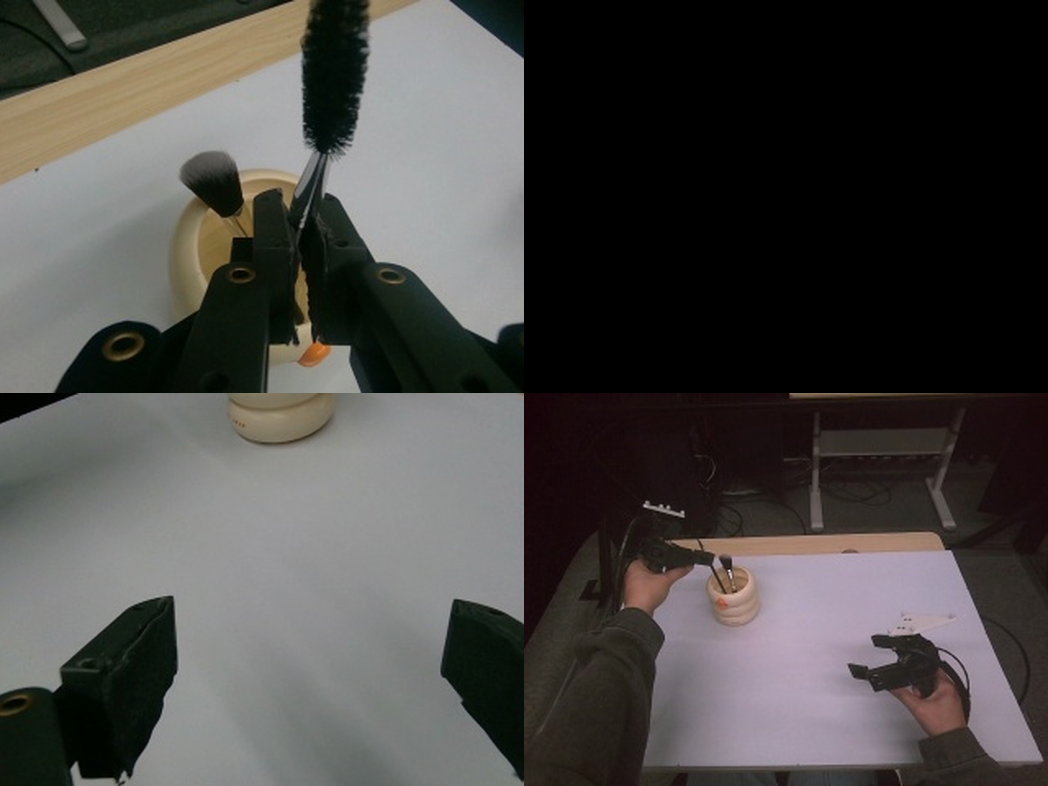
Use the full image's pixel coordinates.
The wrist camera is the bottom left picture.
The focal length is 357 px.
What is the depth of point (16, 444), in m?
0.411
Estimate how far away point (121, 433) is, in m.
0.391
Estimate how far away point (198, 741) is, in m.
0.179
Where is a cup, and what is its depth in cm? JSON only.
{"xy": [280, 413], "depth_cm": 30.1}
